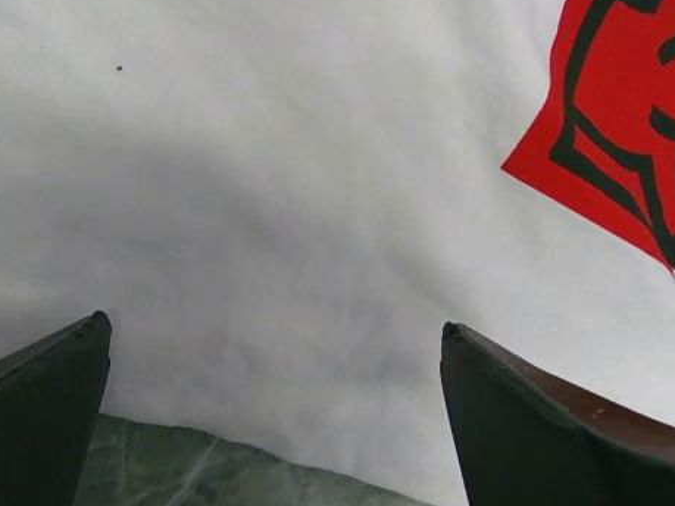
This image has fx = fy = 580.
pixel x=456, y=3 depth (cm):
18.1
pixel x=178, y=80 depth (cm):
15.2
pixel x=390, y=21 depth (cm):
17.3
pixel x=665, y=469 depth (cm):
6.1
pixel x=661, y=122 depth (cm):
22.3
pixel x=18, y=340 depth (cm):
14.9
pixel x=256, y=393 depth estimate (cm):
18.0
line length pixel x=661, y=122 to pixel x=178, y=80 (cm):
17.7
